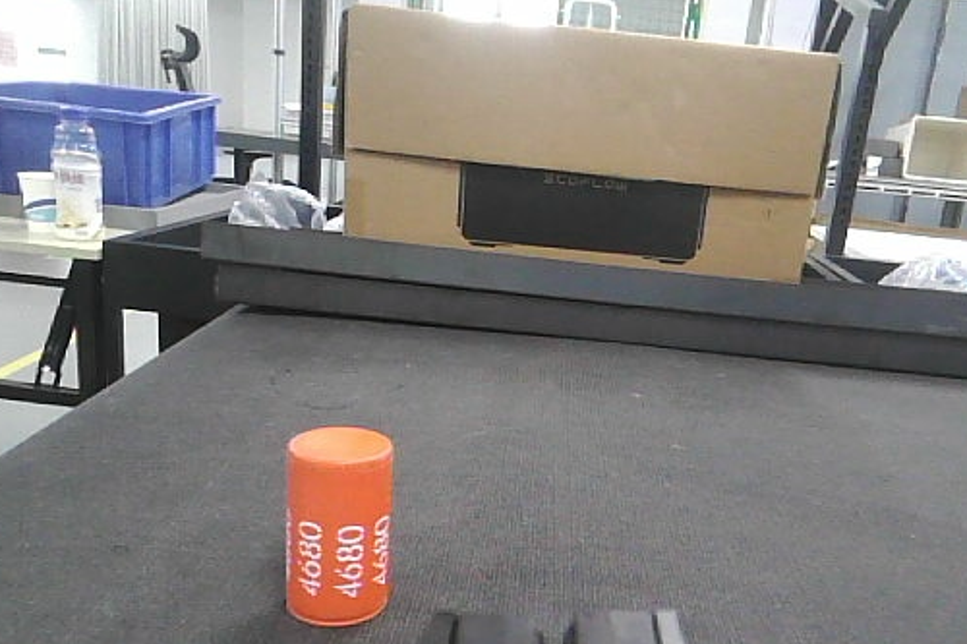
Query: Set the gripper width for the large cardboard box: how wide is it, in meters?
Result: 0.22 metres.
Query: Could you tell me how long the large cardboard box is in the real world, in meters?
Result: 0.47 metres.
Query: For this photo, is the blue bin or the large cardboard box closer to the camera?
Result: The large cardboard box.
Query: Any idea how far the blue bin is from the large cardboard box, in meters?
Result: 0.93 metres.
